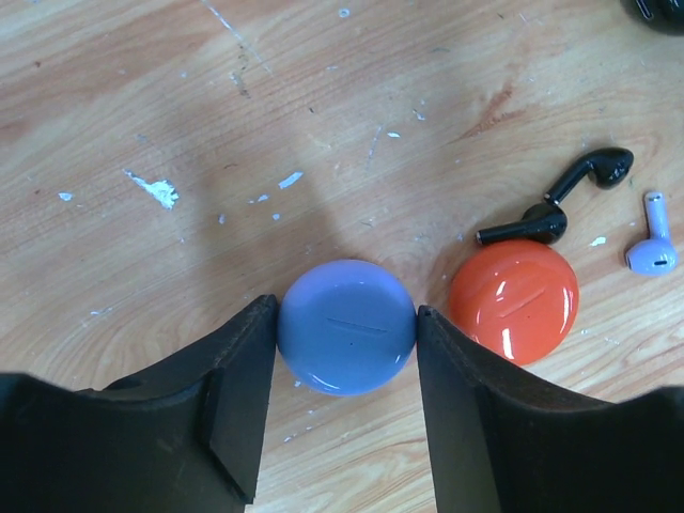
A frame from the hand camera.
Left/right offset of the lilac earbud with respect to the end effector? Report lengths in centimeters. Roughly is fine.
12 centimetres to the right
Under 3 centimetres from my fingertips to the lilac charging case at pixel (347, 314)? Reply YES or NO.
YES
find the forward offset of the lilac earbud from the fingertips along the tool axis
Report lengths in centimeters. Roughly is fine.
approximately 3 centimetres
